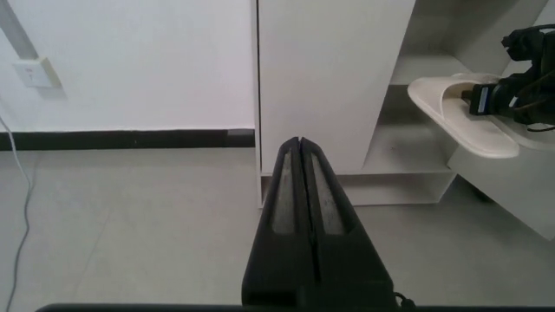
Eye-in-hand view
**Next, the distance between the surface at [138, 226] and the surface at [506, 87]. Write numbers in words.**
Six hundred seventy-two millimetres.

**Check if the surface at [454, 291] is closer to camera than the surface at [101, 91].**
Yes.

**Estimate depth: the surface at [138, 226]. Write numbers in words.**
Six hundred seven millimetres.

**Which is farther away in this picture, the surface at [427, 231] or the surface at [287, 27]?**
The surface at [427, 231].

**Say the depth of the surface at [506, 87]. Write numbers in words.**
Three hundred sixteen millimetres.

**What's the depth to the surface at [189, 73]? Write numbers in words.**
Six hundred thirty-nine millimetres.

